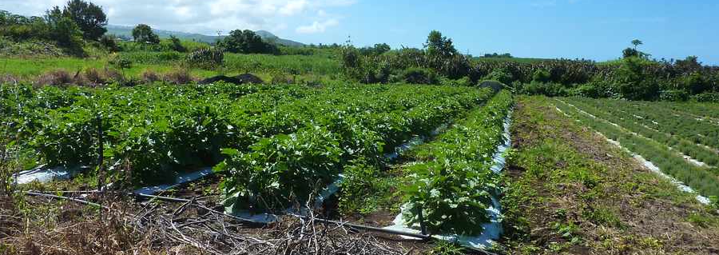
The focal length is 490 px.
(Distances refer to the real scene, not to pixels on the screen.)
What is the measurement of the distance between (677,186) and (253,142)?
22.5ft

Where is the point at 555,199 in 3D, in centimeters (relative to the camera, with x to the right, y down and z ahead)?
(279, 102, 702)

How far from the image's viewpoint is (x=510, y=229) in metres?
5.82

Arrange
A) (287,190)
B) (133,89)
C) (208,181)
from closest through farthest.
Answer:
(287,190)
(208,181)
(133,89)

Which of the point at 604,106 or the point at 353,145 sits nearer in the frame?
the point at 353,145

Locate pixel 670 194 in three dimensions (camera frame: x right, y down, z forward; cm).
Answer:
(466, 101, 741)

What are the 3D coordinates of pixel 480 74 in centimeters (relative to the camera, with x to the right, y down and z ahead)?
(1120, -488, 4577)

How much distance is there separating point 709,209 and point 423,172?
4.09 m

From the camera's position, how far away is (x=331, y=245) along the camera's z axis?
166 inches

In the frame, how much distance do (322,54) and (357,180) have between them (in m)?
64.9

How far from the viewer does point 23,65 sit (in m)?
24.8

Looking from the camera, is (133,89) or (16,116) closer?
(16,116)

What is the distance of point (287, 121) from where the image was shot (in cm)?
927

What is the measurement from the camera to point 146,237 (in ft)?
12.7

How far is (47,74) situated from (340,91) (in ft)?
38.9

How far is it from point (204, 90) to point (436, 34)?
40918 millimetres

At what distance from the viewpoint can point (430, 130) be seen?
12609 millimetres

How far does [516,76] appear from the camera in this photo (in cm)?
4418

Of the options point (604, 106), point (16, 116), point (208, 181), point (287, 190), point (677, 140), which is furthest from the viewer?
point (604, 106)

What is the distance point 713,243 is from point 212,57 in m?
36.1

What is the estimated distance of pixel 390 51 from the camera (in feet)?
191

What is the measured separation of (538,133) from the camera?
562 inches

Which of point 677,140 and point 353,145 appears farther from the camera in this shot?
point 677,140
